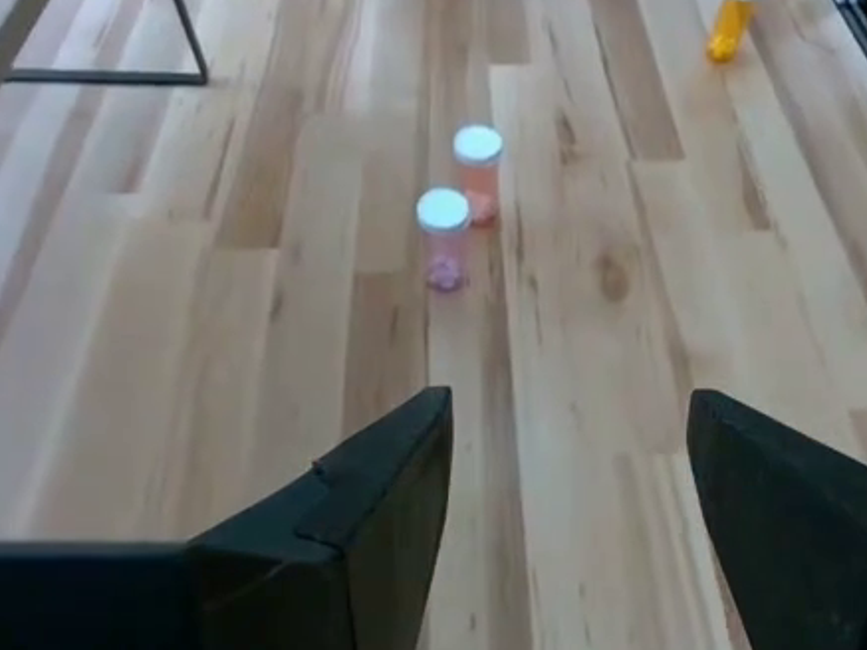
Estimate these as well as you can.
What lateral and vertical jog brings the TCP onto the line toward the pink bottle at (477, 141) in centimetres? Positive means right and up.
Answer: [-4, 2]
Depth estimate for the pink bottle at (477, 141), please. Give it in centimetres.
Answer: 35
